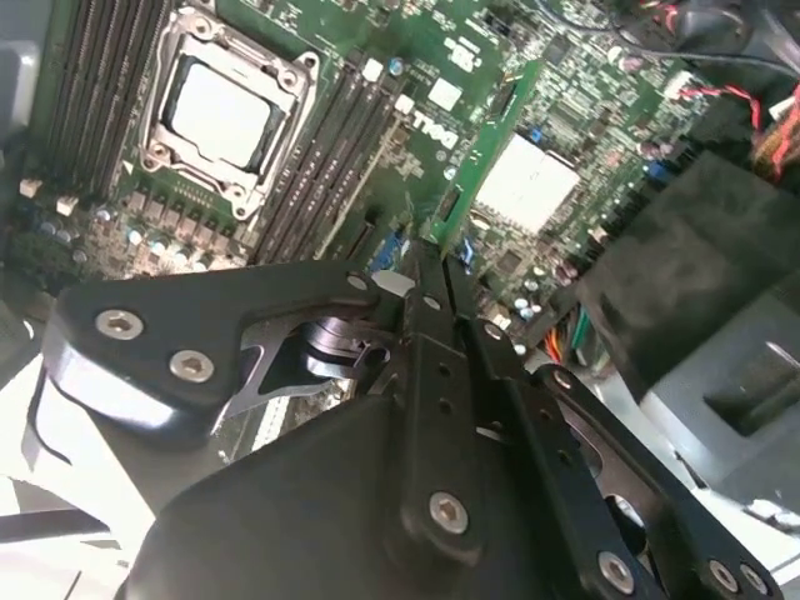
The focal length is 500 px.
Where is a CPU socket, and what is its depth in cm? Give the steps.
Location: (229, 105)
Endpoints: (195, 181), (248, 40)
Apparent size = √((248 - 195)² + (181 - 40)²) = 151 px
Physical size ≈ 8.2 cm
Distance from the camera = focal length · physical size / apparent size = 500 · 8.2 / 151 = 27.2 cm
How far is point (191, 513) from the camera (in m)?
0.058
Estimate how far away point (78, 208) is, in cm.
28.2
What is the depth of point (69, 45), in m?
0.245
